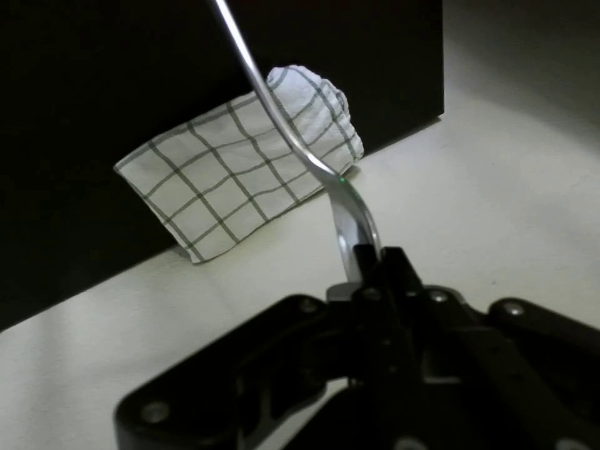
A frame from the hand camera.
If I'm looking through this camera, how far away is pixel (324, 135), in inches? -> 17.1 in
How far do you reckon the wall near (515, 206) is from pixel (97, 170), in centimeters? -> 38.9 cm
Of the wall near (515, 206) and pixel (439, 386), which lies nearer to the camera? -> pixel (439, 386)
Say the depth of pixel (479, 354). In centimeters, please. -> 9.5 cm
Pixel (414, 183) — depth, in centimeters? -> 48.7 cm
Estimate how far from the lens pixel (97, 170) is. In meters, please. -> 0.408 m
